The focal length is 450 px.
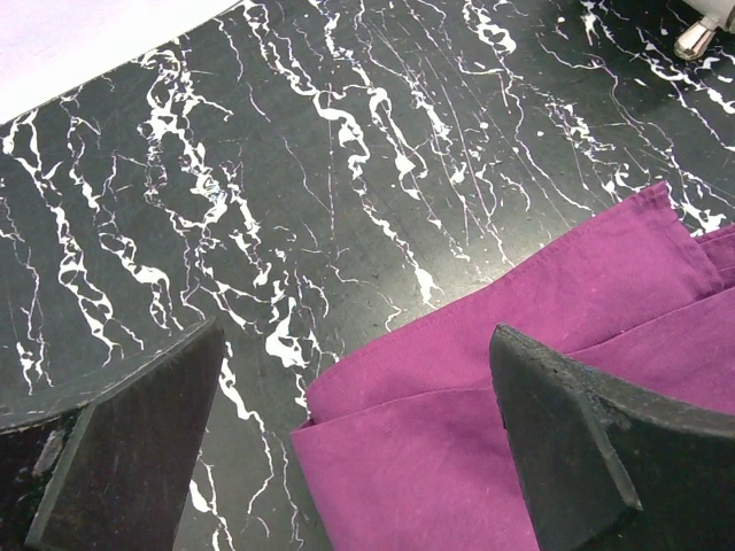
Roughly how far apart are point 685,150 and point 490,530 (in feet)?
1.12

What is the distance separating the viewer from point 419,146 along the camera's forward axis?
0.40m

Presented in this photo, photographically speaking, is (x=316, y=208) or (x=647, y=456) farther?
(x=316, y=208)

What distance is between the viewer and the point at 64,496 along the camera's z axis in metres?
0.07

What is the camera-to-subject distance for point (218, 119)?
1.413 feet

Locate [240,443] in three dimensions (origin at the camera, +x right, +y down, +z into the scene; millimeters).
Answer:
(-92, 128, 347)

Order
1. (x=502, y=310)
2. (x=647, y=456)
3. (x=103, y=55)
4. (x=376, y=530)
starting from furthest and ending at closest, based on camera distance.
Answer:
1. (x=103, y=55)
2. (x=502, y=310)
3. (x=376, y=530)
4. (x=647, y=456)

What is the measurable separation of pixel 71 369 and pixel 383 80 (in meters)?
0.38

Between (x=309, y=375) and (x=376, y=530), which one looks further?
(x=309, y=375)

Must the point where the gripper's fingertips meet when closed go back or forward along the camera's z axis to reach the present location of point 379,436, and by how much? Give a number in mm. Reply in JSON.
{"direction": "forward", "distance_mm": 110}

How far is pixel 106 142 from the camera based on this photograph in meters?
0.44

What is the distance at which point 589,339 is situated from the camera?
10.03 inches

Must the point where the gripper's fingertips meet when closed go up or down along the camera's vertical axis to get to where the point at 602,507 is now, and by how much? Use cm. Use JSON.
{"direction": "down", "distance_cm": 2.2}

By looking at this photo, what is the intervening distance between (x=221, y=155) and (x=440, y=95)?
8.28 inches

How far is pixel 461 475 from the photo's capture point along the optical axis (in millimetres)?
257

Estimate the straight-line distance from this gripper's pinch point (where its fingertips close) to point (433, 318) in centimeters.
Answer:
13.8

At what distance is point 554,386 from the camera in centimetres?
9.9

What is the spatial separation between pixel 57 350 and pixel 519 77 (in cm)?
47.5

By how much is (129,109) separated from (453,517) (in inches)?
17.99

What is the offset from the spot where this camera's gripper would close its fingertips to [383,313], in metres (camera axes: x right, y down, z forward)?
(0.021, 0.010, 0.213)

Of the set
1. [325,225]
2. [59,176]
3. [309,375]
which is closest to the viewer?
[309,375]

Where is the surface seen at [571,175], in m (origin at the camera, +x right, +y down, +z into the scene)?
(0.179, -0.087, 0.378)

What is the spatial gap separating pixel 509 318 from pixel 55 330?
0.38 meters

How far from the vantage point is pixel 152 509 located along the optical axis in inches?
4.00

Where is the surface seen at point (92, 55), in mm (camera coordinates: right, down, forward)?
(-275, -230, 460)

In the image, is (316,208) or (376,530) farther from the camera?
(316,208)

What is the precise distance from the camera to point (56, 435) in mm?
69
